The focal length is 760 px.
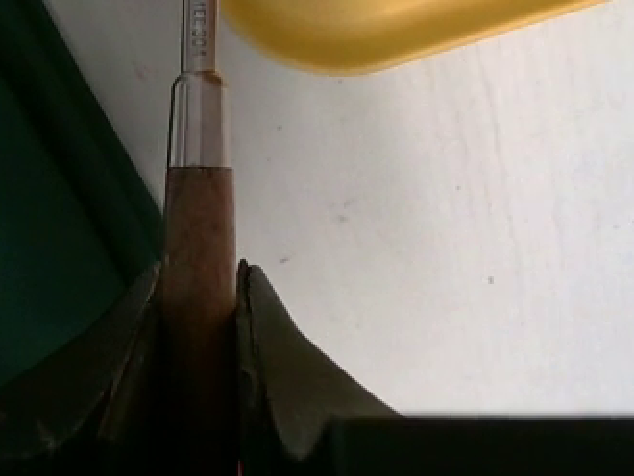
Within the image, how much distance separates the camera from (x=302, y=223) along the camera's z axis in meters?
0.232

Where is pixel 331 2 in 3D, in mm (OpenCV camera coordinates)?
(3, -58, 185)

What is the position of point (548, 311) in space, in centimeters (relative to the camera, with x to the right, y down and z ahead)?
(7.8, 2.5, 26.7)

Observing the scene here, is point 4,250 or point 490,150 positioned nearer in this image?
point 4,250

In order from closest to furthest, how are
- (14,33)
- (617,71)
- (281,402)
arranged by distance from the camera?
(281,402) → (14,33) → (617,71)

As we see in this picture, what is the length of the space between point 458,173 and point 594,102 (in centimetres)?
4.2

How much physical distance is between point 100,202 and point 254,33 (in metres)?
0.059

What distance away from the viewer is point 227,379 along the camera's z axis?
0.354 ft

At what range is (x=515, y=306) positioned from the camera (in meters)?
0.263

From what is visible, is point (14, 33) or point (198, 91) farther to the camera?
point (14, 33)

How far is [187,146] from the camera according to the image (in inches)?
4.49

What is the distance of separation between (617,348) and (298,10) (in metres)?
0.176

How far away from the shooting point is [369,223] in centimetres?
23.4

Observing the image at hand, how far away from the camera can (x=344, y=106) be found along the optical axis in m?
0.207

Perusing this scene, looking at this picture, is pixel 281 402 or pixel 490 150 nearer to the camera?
pixel 281 402

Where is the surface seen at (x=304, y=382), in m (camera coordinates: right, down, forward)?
(-0.002, 0.017, 0.089)

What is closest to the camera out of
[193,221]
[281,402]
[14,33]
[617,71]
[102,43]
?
[281,402]

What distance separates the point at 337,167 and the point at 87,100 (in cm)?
7.4

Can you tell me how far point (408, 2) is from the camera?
0.614 ft

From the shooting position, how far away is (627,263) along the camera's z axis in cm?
25.6

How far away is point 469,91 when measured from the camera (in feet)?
0.684

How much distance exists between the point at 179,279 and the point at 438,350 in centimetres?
17.8

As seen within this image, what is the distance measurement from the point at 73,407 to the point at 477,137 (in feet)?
0.538
